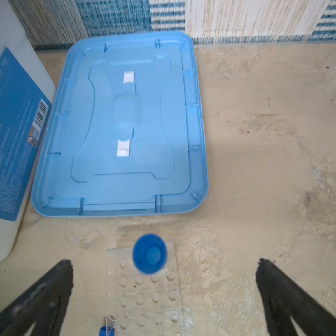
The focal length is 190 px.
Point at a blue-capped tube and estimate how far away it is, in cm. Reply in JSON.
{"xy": [149, 254], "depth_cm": 22.7}
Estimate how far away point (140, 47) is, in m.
0.379
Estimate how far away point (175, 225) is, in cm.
25.1
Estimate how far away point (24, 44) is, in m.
0.261
